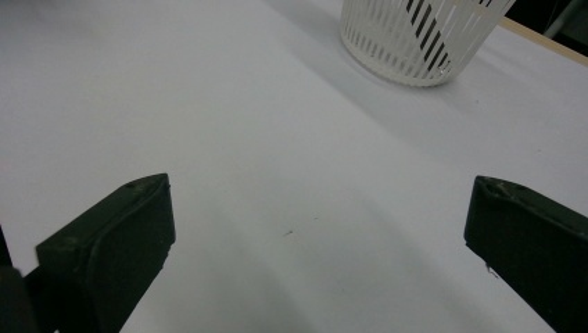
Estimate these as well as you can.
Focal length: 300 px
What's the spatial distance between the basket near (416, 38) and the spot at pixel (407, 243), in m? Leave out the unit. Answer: 0.155
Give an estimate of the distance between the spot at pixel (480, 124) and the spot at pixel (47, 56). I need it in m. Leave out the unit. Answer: 0.357
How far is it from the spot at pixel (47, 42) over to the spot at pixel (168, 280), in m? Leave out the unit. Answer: 0.238
